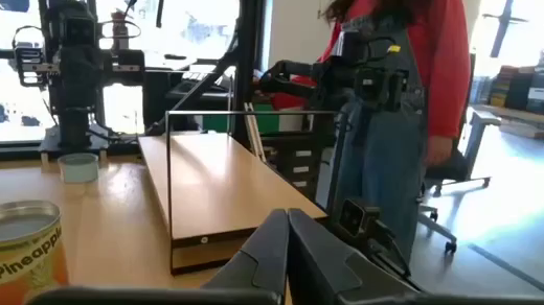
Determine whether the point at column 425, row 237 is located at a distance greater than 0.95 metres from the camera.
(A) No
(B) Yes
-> (B)
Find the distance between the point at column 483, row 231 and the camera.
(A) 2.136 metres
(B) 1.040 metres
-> (A)
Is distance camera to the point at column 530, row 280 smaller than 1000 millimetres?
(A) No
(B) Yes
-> (A)
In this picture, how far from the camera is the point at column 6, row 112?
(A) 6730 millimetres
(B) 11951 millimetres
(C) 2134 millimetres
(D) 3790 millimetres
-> (C)
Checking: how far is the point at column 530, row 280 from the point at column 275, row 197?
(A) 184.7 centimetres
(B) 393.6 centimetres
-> (A)
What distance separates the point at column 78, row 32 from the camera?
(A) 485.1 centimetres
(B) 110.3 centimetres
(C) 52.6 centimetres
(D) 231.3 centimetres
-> (C)
